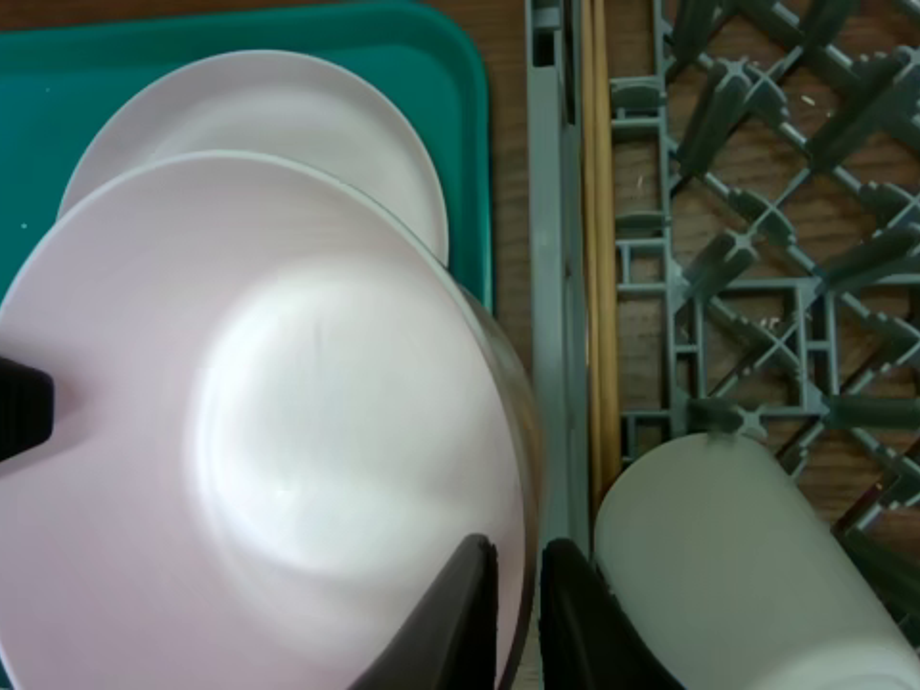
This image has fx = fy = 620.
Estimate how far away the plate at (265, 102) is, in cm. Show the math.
Physical size ≈ 15.4 cm
Opposite edges: (107, 125), (432, 166)
Size in pixels = √((432 − 107)² + (166 − 125)²) = 328 px
Distance from the camera = focal length × physical size ÷ size in pixels = 620 × 15.4 ÷ 328 = 29.1 cm
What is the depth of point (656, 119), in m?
0.263
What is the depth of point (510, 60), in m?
0.292
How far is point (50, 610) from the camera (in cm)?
12.7
